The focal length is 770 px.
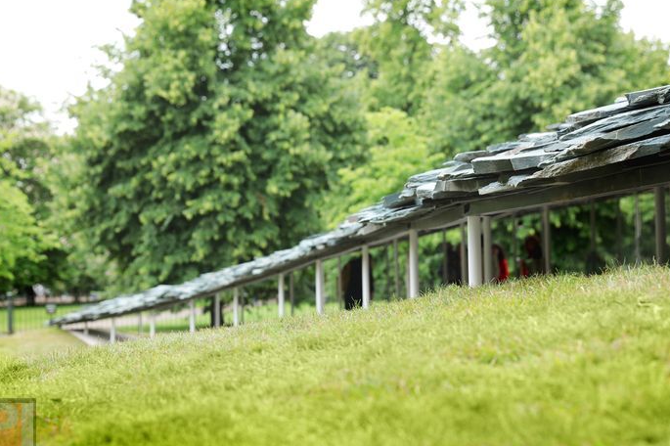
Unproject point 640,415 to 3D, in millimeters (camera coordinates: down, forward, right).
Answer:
(1126, 4473, 1788)

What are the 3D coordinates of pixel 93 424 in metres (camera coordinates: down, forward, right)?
(1.58, 5.98, -1.88)

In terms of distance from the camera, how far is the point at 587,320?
6.14 meters

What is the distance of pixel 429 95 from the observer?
27522 mm

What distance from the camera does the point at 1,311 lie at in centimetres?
4645

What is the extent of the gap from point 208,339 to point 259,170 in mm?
15067

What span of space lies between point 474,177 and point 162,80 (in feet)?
51.3

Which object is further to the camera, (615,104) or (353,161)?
(353,161)

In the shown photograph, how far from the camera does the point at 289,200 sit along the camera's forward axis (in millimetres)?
25313

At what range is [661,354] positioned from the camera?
5135 mm

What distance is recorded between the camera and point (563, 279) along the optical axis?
328 inches

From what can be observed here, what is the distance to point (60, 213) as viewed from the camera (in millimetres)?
25317

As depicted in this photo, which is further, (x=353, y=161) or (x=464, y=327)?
(x=353, y=161)

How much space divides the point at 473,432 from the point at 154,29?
21501 mm

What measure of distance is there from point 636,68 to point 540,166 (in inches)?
761

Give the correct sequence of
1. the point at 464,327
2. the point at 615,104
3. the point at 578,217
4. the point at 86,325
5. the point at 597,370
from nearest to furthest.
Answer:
the point at 597,370 < the point at 464,327 < the point at 615,104 < the point at 578,217 < the point at 86,325

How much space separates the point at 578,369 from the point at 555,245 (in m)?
19.9

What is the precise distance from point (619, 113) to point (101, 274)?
30892mm

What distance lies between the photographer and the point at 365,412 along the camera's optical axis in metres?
5.09

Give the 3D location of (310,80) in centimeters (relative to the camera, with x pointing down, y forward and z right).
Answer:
(-468, 2526, -80)

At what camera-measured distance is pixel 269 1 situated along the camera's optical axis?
992 inches

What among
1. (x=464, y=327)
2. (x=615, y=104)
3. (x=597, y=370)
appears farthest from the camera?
(x=615, y=104)

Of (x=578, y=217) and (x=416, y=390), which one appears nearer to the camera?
(x=416, y=390)
